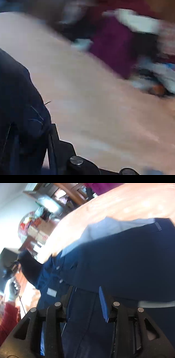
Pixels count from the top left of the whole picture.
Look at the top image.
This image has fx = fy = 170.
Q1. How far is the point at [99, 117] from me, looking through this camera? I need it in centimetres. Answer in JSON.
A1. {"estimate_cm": 58.9}

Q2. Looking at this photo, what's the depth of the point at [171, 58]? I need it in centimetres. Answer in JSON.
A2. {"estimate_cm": 173.9}

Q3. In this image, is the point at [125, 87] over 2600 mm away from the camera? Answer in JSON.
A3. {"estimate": false}

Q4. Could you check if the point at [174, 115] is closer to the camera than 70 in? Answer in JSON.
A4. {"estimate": true}

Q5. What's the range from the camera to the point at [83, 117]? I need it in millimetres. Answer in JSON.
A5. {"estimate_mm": 522}

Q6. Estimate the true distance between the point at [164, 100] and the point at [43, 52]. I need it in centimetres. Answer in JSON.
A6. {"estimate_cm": 126.8}

